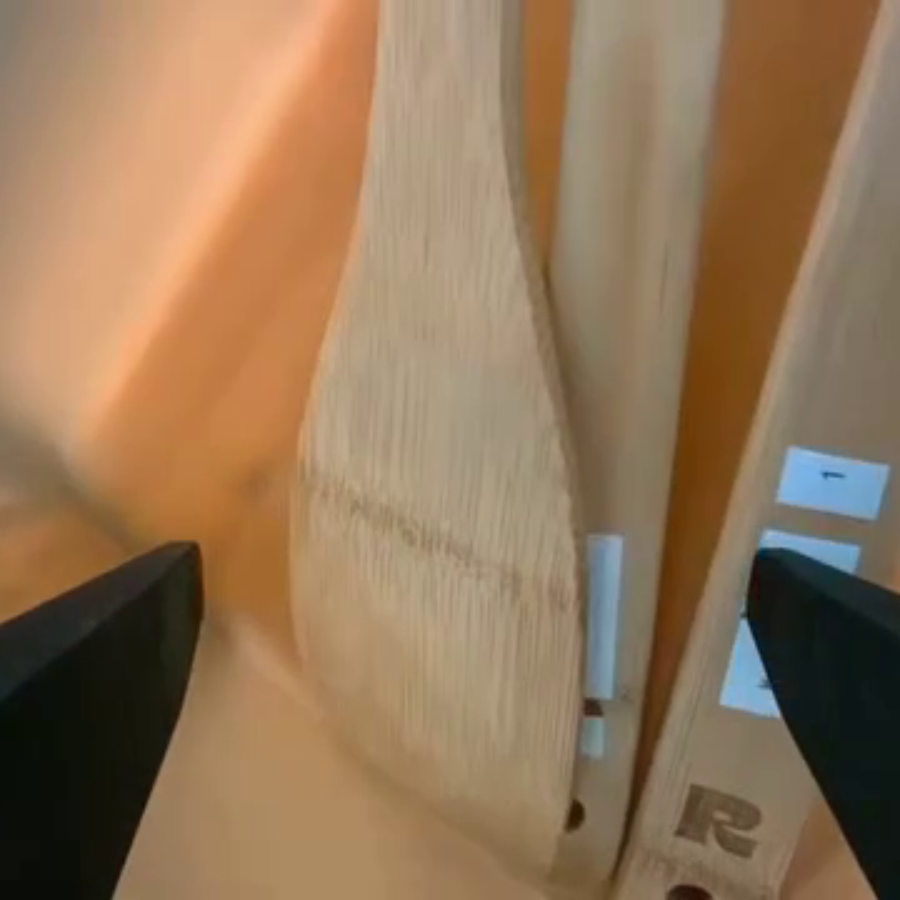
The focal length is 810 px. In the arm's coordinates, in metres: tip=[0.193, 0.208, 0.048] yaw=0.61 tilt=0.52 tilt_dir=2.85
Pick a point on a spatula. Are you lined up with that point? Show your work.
Spatula: pixel (438, 476)
Going straight down, the gripper lands at: (509, 586)
Error right in the image ≈ -0.011 m
Error up in the image ≈ 0.017 m
Image right, in the arm's axes = (cos(yaw), sin(yaw)) = (cos(0.61), sin(0.61)) = (0.820, 0.573)
Image up, in the arm's axes = (-sin(yaw), cos(yaw)) = (-0.573, 0.820)
Move = error right × image right + error up × image up = -0.011 × (0.820, 0.573) + 0.017 × (-0.573, 0.820) = (-0.019, 0.008) m
New position = tip + move = (0.193, 0.208) + (-0.019, 0.008) = (0.174, 0.216) m
Distance to move = √((-0.019)² + 0.008²) = 0.021 m
Lined up (within 0.02 m)? 0.021 ≥ 0.02, so no
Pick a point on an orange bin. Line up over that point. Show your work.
Orange bin: pixel (101, 276)
Going straight down, the gripper lands at: (509, 586)
Error right in the image ≈ -0.094 m
Error up in the image ≈ 0.063 m
Image right, in the arm's axes = (cos(yaw), sin(yaw)) = (cos(0.61), sin(0.61)) = (0.820, 0.573)
Image up, in the arm's axes = (-sin(yaw), cos(yaw)) = (-0.573, 0.820)
Move = error right × image right + error up × image up = -0.094 × (0.820, 0.573) + 0.063 × (-0.573, 0.820) = (-0.113, -0.002) m
New position = tip + move = (0.193, 0.208) + (-0.113, -0.002) = (0.080, 0.206) m
Distance to move = √((-0.113)² + (-0.002)²) = 0.113 m
Lined up already (within 0.02 m)? 0.113 ≥ 0.02, so no
